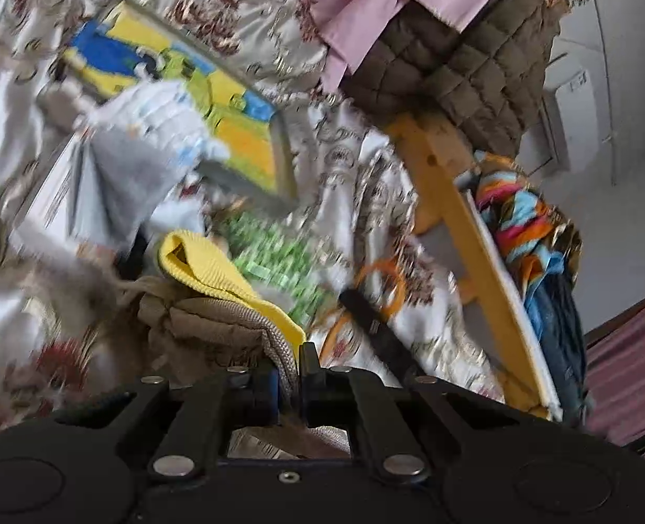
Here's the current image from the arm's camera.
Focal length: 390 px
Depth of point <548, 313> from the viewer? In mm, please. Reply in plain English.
Roughly 720 millimeters from the viewpoint.
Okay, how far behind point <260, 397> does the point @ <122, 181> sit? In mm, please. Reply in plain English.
I'd say 140 millimeters.
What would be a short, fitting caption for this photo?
Gripper over a cluttered bed
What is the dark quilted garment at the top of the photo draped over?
It is draped over the wooden bed frame.
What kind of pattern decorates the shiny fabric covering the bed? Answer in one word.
Floral
